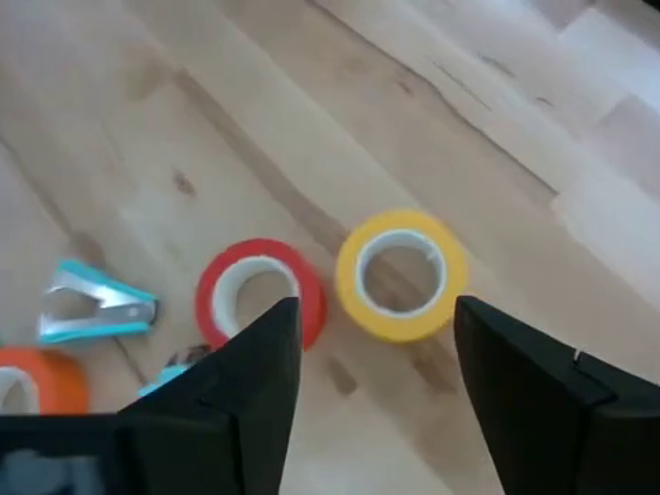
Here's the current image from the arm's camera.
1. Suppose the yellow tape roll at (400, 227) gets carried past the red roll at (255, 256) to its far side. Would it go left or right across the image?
Left.
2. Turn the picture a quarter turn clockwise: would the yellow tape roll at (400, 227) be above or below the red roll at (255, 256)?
Below.
